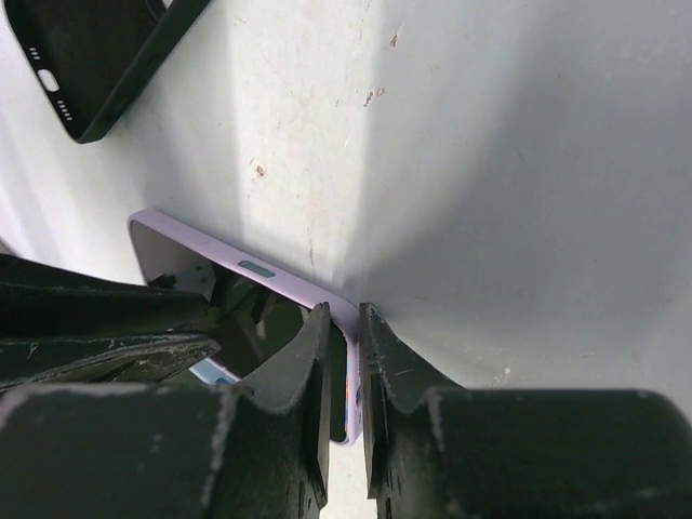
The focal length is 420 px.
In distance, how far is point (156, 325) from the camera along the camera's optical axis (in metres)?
0.194

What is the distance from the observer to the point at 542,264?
3.93 inches

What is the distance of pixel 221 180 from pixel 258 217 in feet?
0.078

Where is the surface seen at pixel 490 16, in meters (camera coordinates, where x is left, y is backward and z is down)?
(-0.028, -0.084, -0.049)

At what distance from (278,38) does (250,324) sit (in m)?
0.119

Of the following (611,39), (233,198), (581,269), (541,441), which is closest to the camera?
(541,441)

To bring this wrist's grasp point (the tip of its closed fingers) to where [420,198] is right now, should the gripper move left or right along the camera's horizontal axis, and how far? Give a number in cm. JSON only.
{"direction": "right", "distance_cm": 2.0}

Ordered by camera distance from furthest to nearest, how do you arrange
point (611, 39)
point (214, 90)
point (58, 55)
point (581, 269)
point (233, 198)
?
1. point (58, 55)
2. point (233, 198)
3. point (214, 90)
4. point (581, 269)
5. point (611, 39)

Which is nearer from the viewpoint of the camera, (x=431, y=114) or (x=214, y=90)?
(x=431, y=114)

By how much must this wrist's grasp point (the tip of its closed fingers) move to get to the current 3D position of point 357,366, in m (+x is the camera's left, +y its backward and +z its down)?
(-0.004, -0.006, 0.021)

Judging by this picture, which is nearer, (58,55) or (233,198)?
(233,198)

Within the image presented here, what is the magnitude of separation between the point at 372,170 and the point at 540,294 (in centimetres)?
5.5

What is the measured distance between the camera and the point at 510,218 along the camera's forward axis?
0.328ft

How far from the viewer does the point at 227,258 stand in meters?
0.179

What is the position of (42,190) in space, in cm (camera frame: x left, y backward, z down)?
(25.9, -35.1, -6.0)

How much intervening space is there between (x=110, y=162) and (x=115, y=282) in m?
0.093

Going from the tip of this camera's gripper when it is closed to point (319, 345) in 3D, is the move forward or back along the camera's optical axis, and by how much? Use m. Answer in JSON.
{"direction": "back", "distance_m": 0.047}

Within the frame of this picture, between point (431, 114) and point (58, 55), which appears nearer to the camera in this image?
point (431, 114)

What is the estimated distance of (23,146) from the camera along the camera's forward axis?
330 mm

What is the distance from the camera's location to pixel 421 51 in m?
0.096

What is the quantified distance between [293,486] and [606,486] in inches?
1.77

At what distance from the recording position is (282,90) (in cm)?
12.9

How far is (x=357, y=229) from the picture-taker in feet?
0.441

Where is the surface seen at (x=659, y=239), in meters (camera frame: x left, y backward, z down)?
(-0.060, -0.082, -0.005)

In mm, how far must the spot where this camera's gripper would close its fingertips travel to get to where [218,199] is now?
76

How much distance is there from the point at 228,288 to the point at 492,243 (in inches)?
4.86

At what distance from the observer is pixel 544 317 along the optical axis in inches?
4.15
